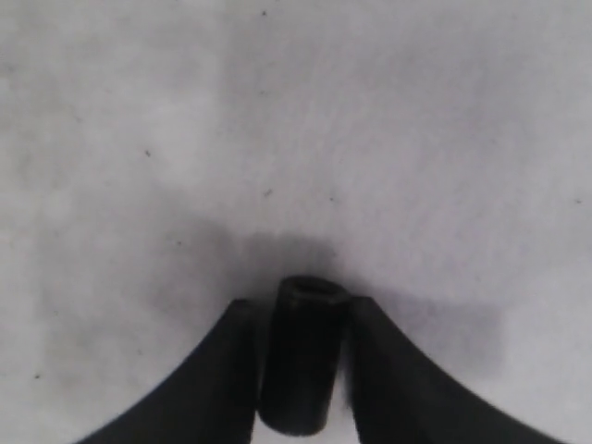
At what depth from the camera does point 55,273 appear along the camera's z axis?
116mm

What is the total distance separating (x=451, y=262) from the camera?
0.12 m

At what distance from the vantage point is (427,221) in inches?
4.63

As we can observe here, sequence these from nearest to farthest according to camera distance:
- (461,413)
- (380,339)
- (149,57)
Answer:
1. (461,413)
2. (380,339)
3. (149,57)

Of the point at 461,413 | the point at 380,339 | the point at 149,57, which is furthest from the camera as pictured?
the point at 149,57

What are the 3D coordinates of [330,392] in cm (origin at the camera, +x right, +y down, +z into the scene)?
(0.8, 4.5, 10.8)

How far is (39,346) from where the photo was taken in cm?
11.8

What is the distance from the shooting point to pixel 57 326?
11.8 centimetres

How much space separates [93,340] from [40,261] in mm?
24

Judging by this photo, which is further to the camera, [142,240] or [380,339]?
[142,240]

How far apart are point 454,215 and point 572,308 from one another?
4.0 centimetres

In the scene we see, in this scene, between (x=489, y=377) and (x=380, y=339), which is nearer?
(x=380, y=339)

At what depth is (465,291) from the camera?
0.12 metres

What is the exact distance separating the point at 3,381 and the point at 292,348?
0.08 m

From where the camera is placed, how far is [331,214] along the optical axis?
0.12 meters

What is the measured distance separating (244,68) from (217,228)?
0.132 ft

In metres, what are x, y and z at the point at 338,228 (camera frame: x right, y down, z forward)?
(0.011, 0.007, 0.117)

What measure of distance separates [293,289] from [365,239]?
0.03m

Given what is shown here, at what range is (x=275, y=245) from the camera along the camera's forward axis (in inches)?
4.61

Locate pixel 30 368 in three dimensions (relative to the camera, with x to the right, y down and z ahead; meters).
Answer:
(-0.068, 0.043, 0.119)

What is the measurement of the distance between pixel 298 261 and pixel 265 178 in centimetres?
2.3

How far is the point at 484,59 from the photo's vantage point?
113 millimetres
